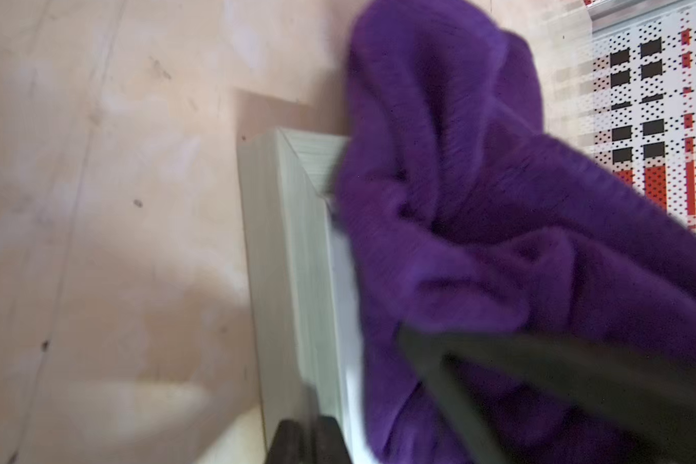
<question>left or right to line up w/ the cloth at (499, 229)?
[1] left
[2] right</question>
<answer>[2] right</answer>
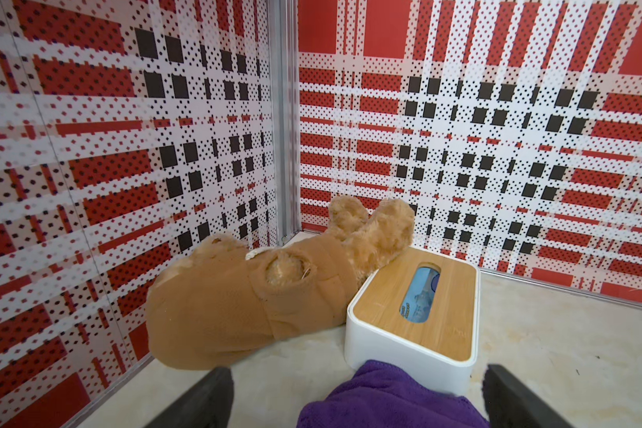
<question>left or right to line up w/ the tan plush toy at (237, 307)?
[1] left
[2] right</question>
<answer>[1] left</answer>
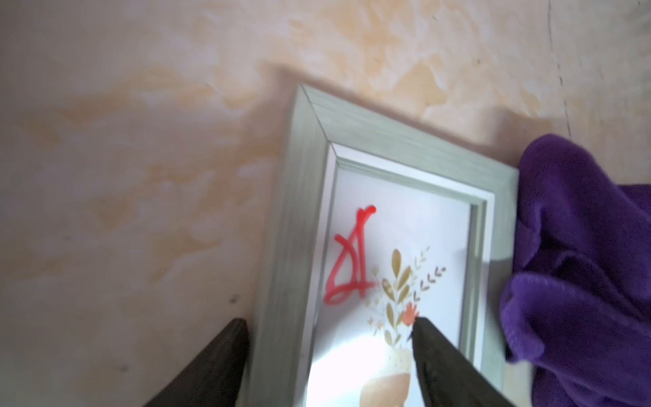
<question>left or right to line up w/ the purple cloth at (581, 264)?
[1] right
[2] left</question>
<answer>[1] right</answer>
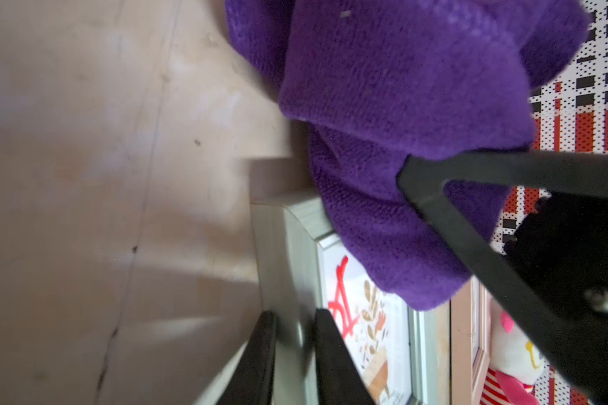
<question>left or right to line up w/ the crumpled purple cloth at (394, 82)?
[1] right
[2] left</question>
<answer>[1] right</answer>
